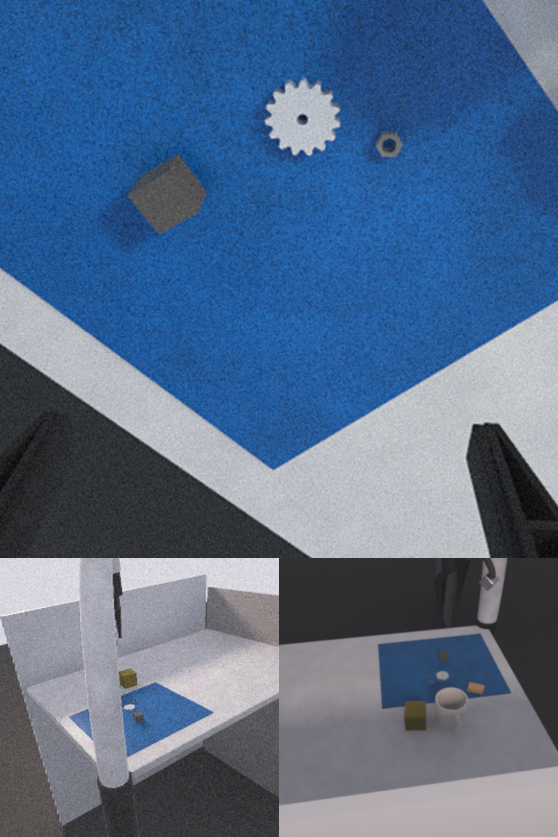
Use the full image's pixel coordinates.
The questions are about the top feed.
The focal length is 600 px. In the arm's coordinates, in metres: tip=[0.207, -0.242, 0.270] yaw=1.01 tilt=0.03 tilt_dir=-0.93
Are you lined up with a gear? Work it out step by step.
Gear: at (302, 105)
Where the gripper would land: (314, 92)
Error right in the image: about -0.005 m
Error up in the image: about -0.007 m
Image right, in the arm's axes = (cos(yaw), sin(yaw)) = (cos(1.01), sin(1.01)) = (0.532, 0.847)
Image up, in the arm's axes = (-sin(yaw), cos(yaw)) = (-0.847, 0.532)
Move = error right * image right + error up * image up = -0.005 * (0.532, 0.847) + (-0.007) * (-0.847, 0.532) = (0.003, -0.008) m
New position = tip + move = (0.207, -0.242) + (0.003, -0.008) = (0.210, -0.250) m
Distance to move = sqrt(0.003^2 + (-0.008)^2) = 0.009 m
Lined up (within 0.02 m)? 0.009 < 0.02, so yes
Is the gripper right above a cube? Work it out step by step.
Cube: at (169, 194)
Where the gripper would land: (314, 92)
Error right in the image: about -0.080 m
Error up in the image: about -0.051 m
Image right, in the arm's axes = (cos(yaw), sin(yaw)) = (cos(1.01), sin(1.01)) = (0.532, 0.847)
Image up, in the arm's axes = (-sin(yaw), cos(yaw)) = (-0.847, 0.532)
Move = error right * image right + error up * image up = -0.080 * (0.532, 0.847) + (-0.051) * (-0.847, 0.532) = (0.001, -0.095) m
New position = tip + move = (0.207, -0.242) + (0.001, -0.095) = (0.208, -0.337) m
Distance to move = sqrt(0.001^2 + (-0.095)^2) = 0.095 m
Lined up (within 0.02 m)? 0.095 >= 0.02, so no
